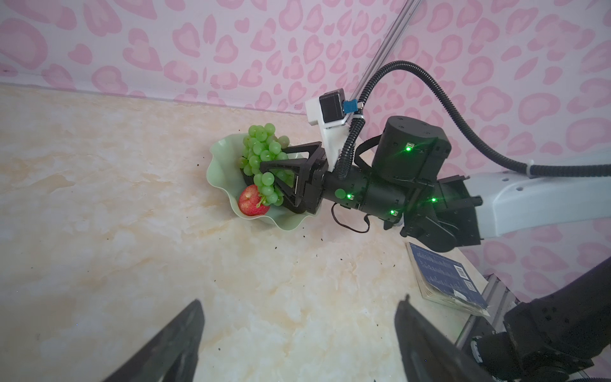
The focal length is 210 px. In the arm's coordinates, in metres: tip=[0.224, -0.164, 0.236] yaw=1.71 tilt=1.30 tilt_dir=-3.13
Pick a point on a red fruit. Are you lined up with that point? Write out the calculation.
Red fruit: pixel (251, 201)
Where the gripper would land if lowered vertically: below the image
Offset right in the image ≈ -0.002 m
Offset up in the image ≈ 0.217 m
Image right, in the arm's axes = (cos(yaw), sin(yaw)) = (cos(1.71), sin(1.71)) = (-0.139, 0.990)
Image up, in the arm's axes = (-sin(yaw), cos(yaw)) = (-0.990, -0.139)
Move = offset right * image right + offset up * image up = -0.002 * (-0.139, 0.990) + 0.217 * (-0.990, -0.139) = (-0.215, -0.032) m
New position = tip + move = (0.224, -0.164) + (-0.215, -0.032) = (0.009, -0.196) m
Length of the move = sqrt((-0.215)^2 + (-0.032)^2) = 0.217 m
Lined up (within 0.02 m)? 0.217 >= 0.02, so no
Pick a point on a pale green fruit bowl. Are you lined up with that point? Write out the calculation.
Pale green fruit bowl: pixel (216, 166)
Where the gripper would land if lowered vertically: below the image
Offset right in the image ≈ -0.073 m
Offset up in the image ≈ 0.271 m
Image right, in the arm's axes = (cos(yaw), sin(yaw)) = (cos(1.71), sin(1.71)) = (-0.139, 0.990)
Image up, in the arm's axes = (-sin(yaw), cos(yaw)) = (-0.990, -0.139)
Move = offset right * image right + offset up * image up = -0.073 * (-0.139, 0.990) + 0.271 * (-0.990, -0.139) = (-0.258, -0.110) m
New position = tip + move = (0.224, -0.164) + (-0.258, -0.110) = (-0.034, -0.274) m
Length of the move = sqrt((-0.258)^2 + (-0.110)^2) = 0.280 m
Lined up (within 0.02 m)? 0.280 >= 0.02, so no
